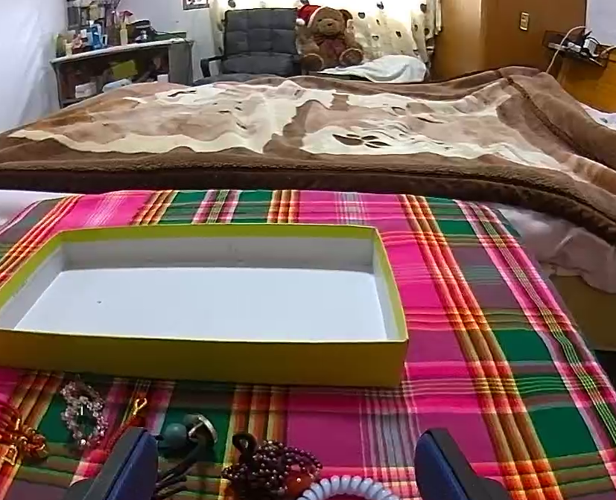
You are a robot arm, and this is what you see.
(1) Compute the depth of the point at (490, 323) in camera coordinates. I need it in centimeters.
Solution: about 30.8 cm
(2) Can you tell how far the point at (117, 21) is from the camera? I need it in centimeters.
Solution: about 236.8 cm
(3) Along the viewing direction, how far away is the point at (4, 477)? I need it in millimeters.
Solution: about 177 mm
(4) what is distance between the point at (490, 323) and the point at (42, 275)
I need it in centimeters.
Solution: about 35.2 cm
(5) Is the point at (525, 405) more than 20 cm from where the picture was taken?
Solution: yes
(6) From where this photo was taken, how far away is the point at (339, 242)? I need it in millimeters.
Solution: about 368 mm
